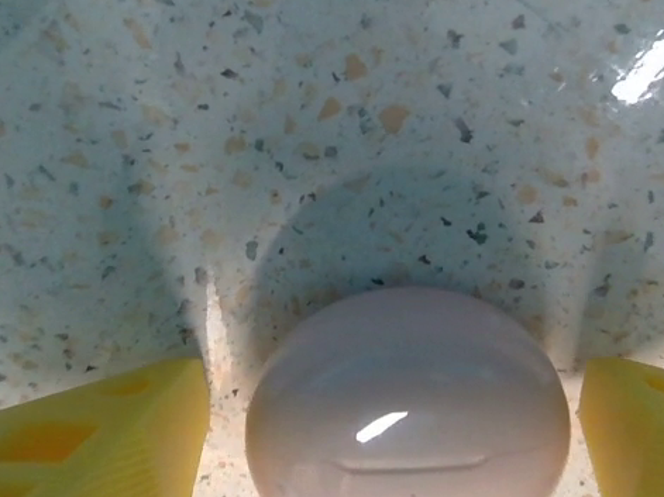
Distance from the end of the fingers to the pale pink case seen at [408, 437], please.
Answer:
2.0 cm
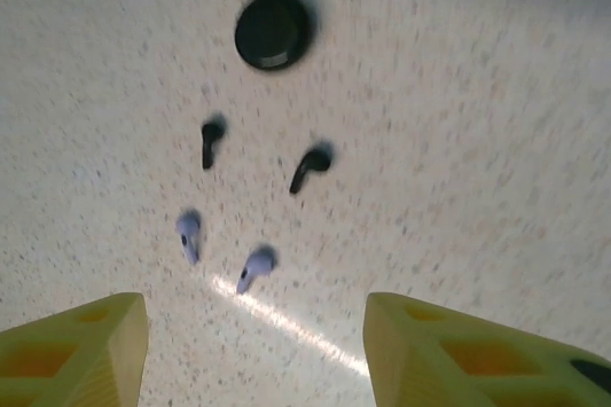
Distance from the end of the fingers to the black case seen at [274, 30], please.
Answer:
19.4 cm
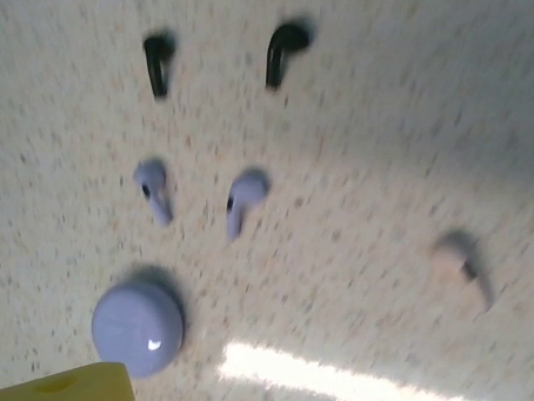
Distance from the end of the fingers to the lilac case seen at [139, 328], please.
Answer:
16.8 cm
